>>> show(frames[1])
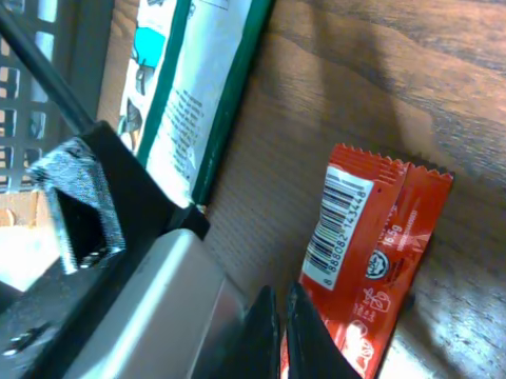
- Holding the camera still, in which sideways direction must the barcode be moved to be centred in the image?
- left
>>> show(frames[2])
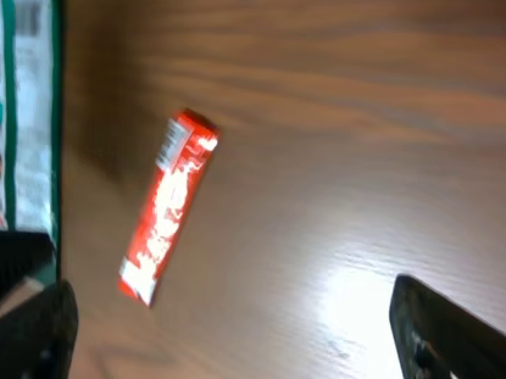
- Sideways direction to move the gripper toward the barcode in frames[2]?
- left
